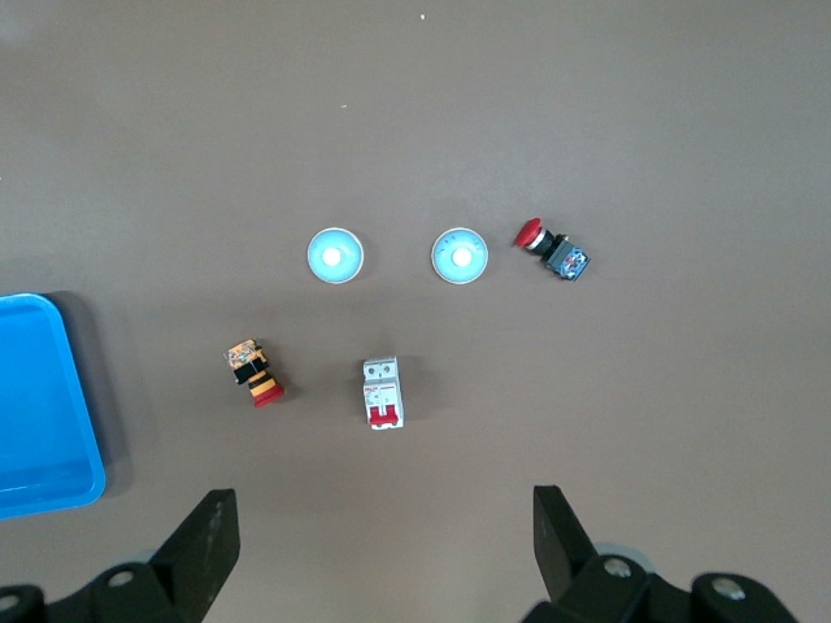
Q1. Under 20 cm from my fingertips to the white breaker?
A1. No

